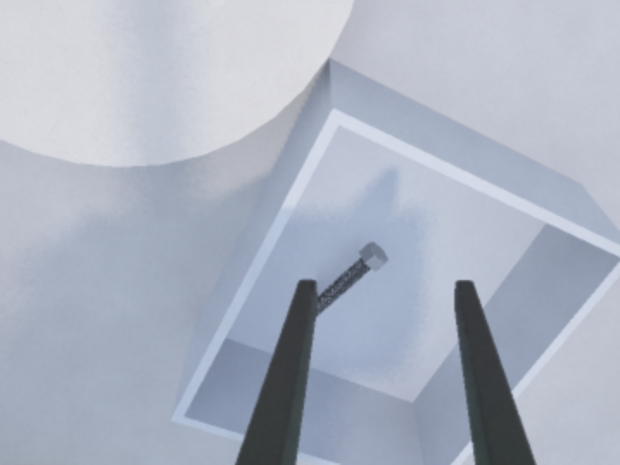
In this image, which is closer: the surface at x=563, y=353 or the surface at x=256, y=234? Answer: The surface at x=256, y=234
Which of these two is further from the camera: the bolt at x=353, y=275, the surface at x=38, y=443? Answer: The surface at x=38, y=443
what is distance of the surface at x=501, y=19 to the camera
(in m) Answer: 0.263m
Please tell me the depth of the bin at x=404, y=308 as seen from the camera. (in m) Answer: 0.335m
Looking at this photo, is the surface at x=123, y=146 or the surface at x=550, y=391 farther from where the picture was taken? Answer: The surface at x=550, y=391
Estimate the distance that separates the bolt at x=353, y=275 and the surface at x=550, y=391. (in m) Answer: 0.150m
